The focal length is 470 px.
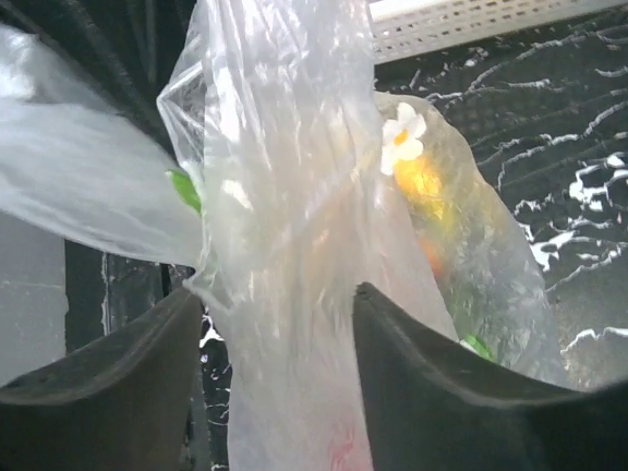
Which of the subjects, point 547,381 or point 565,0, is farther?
point 565,0

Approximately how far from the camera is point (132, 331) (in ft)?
0.324

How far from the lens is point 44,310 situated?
0.478m

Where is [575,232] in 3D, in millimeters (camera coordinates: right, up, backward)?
(175, 2, -329)

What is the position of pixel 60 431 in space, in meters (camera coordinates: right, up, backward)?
(-0.030, -0.023, -0.054)

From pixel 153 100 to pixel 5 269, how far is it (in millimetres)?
494

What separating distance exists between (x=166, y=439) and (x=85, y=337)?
0.397m

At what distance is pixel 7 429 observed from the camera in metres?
0.045

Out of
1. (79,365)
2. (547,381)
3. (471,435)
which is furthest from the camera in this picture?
(547,381)

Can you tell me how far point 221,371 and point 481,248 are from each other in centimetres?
22.6

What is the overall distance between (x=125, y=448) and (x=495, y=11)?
14.62 inches

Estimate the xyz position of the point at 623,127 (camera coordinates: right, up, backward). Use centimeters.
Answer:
(21.2, 7.5, -33.7)

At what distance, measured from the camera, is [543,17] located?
0.358 metres

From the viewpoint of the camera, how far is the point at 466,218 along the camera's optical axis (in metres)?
0.344

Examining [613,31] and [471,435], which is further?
[613,31]

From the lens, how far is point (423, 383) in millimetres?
78

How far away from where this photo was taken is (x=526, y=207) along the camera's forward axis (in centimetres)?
34.4

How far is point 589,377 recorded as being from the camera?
0.303 meters

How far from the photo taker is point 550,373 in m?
0.308

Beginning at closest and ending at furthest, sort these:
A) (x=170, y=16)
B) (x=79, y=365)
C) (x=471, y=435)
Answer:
(x=471, y=435), (x=79, y=365), (x=170, y=16)

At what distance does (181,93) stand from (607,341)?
29.6 centimetres

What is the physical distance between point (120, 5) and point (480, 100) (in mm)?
313
